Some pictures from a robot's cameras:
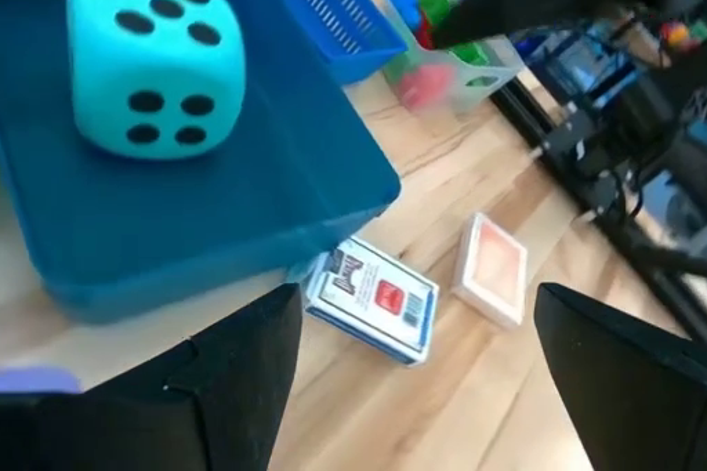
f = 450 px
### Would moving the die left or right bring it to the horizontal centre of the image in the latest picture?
right

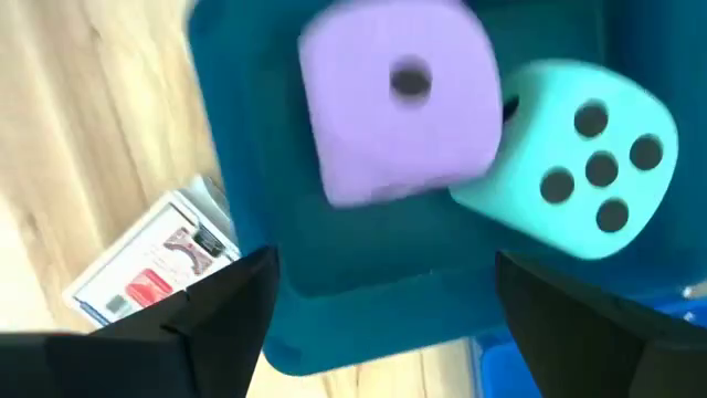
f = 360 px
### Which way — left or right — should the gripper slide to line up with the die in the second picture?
right

